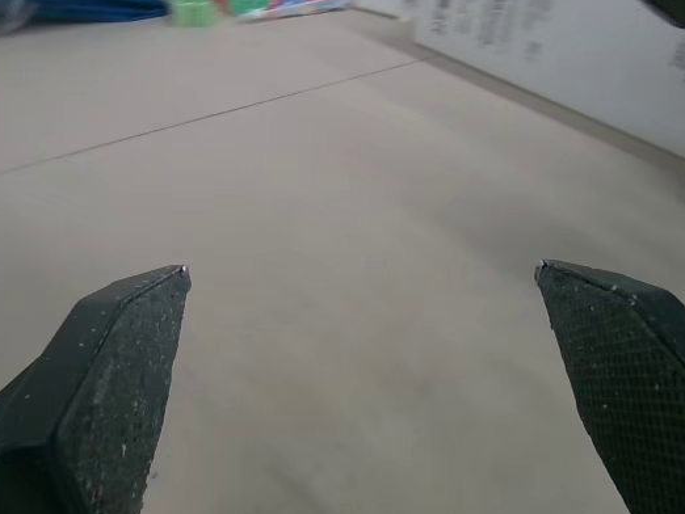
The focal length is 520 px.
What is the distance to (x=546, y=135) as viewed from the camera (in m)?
0.343

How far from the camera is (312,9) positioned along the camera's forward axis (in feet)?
1.614

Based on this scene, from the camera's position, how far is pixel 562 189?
0.289 m

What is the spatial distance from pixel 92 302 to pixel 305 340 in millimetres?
122

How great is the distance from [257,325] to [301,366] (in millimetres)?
24

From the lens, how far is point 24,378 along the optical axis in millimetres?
60

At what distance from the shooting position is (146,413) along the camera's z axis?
0.076 meters

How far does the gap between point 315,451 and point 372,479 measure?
0.019m

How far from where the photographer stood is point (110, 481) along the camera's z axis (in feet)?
0.212

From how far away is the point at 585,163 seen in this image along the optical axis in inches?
12.51

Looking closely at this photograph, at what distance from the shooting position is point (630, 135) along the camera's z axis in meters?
0.356

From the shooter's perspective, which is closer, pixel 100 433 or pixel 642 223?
pixel 100 433

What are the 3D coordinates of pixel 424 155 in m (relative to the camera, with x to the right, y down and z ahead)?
(0.048, -0.060, 0.303)

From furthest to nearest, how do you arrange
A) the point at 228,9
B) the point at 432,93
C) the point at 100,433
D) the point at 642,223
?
1. the point at 228,9
2. the point at 432,93
3. the point at 642,223
4. the point at 100,433

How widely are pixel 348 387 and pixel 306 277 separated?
55 mm

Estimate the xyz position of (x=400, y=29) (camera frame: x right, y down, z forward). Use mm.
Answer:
(56, -219, 489)

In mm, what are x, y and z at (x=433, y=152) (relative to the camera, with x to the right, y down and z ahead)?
(54, -63, 307)

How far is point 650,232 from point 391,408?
181 millimetres

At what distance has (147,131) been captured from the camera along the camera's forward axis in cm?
29.4

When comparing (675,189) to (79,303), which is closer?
(79,303)

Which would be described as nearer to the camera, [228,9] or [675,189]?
[675,189]

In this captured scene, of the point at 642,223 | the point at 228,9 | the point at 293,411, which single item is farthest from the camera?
the point at 228,9

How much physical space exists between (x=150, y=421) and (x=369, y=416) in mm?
102
